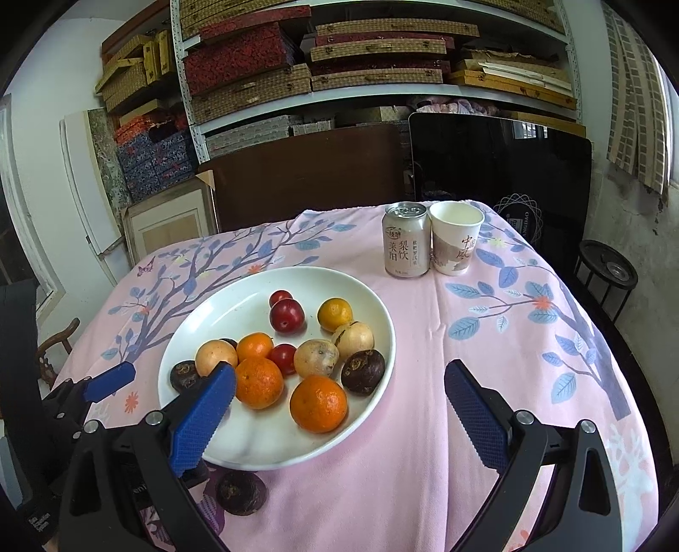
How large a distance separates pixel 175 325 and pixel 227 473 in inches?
10.15

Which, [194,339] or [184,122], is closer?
[194,339]

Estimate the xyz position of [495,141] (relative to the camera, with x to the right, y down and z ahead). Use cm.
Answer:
(61.4, -59.3, 78.8)

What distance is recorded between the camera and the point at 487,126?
2.486 ft

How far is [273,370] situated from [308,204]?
3.187 ft

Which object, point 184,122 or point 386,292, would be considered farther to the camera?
point 184,122

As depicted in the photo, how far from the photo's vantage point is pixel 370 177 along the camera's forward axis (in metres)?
1.010

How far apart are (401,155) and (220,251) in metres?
0.821

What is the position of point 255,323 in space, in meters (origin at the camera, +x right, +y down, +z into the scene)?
(-0.108, 0.042, 0.316)

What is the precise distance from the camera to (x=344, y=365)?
0.223m

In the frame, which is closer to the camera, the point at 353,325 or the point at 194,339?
the point at 353,325

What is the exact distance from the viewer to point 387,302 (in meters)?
0.323

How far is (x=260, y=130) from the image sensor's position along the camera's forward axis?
3.129ft

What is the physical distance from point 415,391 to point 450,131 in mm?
964

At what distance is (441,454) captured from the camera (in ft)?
0.553

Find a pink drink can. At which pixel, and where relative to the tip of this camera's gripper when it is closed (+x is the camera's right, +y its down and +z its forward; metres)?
(406, 240), offset (0.080, -0.097, 0.185)

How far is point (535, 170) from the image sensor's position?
32.38 inches

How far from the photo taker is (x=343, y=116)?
100.7 cm

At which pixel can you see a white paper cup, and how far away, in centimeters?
[455,238], 29.6 centimeters
